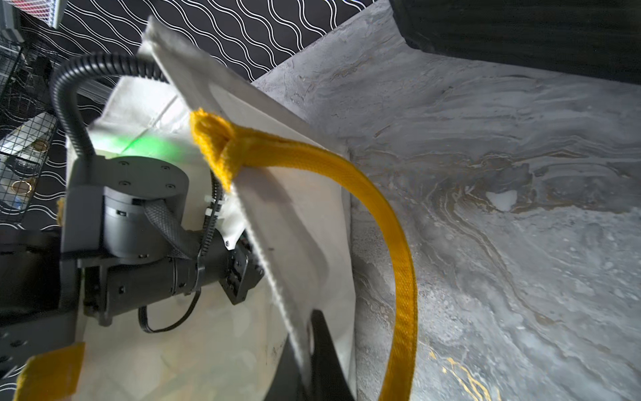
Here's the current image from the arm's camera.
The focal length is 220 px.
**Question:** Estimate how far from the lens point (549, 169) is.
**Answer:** 0.187 m.

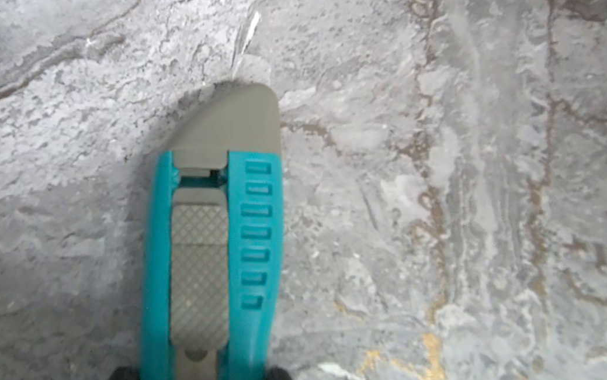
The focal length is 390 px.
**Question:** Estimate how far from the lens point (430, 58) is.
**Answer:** 0.129 m.

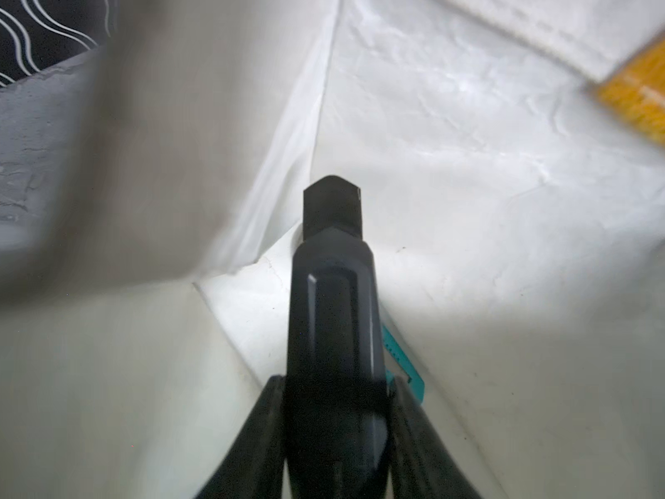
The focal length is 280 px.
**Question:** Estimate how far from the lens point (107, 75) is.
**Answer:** 0.262 m.

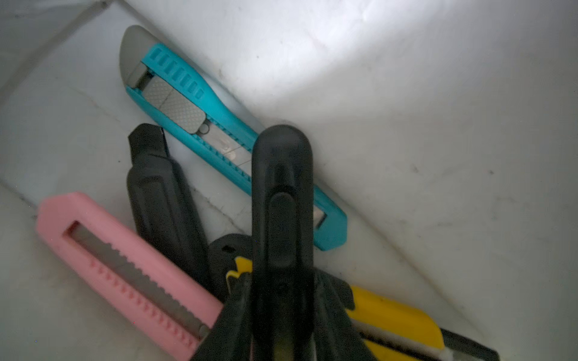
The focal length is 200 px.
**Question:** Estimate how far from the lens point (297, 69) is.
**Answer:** 0.094 m.

